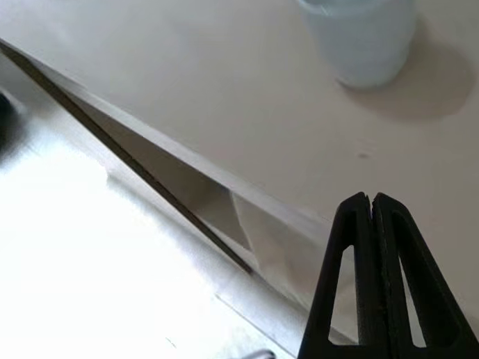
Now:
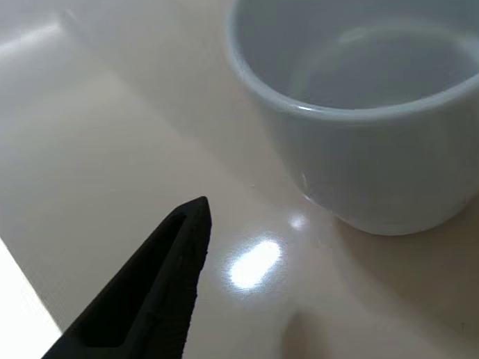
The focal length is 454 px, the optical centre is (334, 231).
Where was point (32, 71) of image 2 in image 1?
[151, 63]
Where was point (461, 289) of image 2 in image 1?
[416, 111]
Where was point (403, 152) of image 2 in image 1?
[379, 36]
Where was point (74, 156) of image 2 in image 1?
[196, 99]
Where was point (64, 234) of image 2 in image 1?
[203, 135]
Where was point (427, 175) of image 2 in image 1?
[390, 48]
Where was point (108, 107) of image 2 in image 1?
[208, 72]
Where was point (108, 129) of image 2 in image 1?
[212, 83]
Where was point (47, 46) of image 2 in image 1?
[157, 49]
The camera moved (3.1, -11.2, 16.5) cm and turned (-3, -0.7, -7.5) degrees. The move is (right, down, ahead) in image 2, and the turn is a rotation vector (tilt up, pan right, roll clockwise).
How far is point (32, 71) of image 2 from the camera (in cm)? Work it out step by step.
Match in image 1: (151, 63)
Lens distortion: small
Without the rotation = (151, 63) rotated by (3, 0.7, 7.5) degrees = (179, 14)
Shift in x = 179 - 32 = 147 px
Pixels from centre = 179 - 334 = -155 px
Depth = (focal length * move right - pixels from centre * move ahead) / shift = (454 * 3.1 - (-155) * 16.5) / 147 = (1407.4 - (-2557.5)) / 147 = 3964.9 / 147 = 27.0 cm
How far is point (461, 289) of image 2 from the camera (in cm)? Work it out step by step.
Match in image 1: (416, 111)
Lens distortion: small
Without the rotation = (416, 111) rotated by (3, 0.7, 7.5) degrees = (440, 97)
Shift in y = 97 - 289 = -192 px
Pixels from centre = 97 - 231 = -134 px
Depth = (focal length * move down - pixels from centre * move ahead) / shift = (454 * (-11.2) - (-134) * 16.5) / (-192) = (-5084.8 - (-2211)) / (-192) = -2873.8 / (-192) = 15.0 cm
